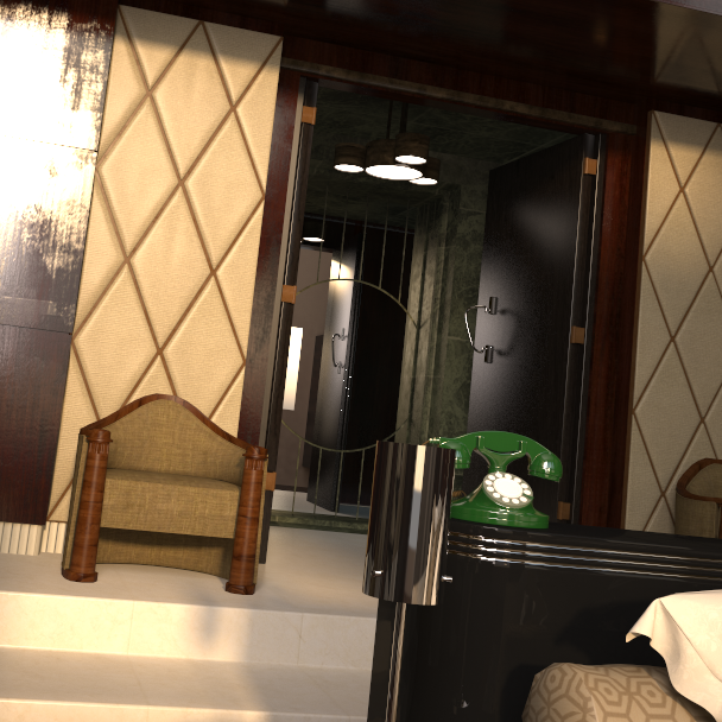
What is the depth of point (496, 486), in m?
1.49
